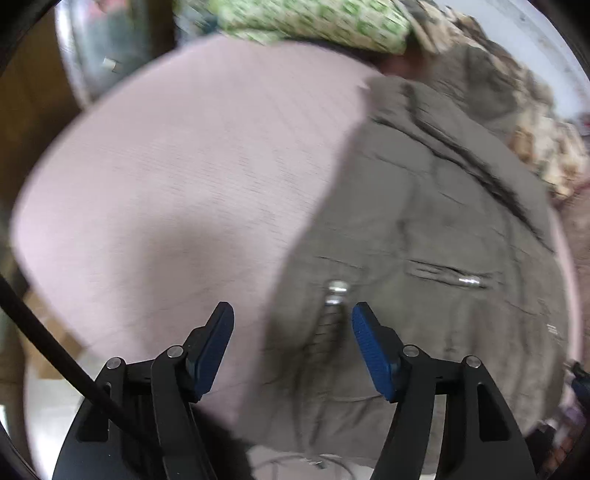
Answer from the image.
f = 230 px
- Is the separation between point (x=116, y=225) and the camera under 0.1 metres? (yes/no)
- no
- Is it point (x=213, y=73) or point (x=465, y=290) that's closer to the camera? Tell me briefly.
- Point (x=465, y=290) is nearer.
- is point (x=130, y=186) closer than 0.37 metres to the camera
(yes/no)
- yes
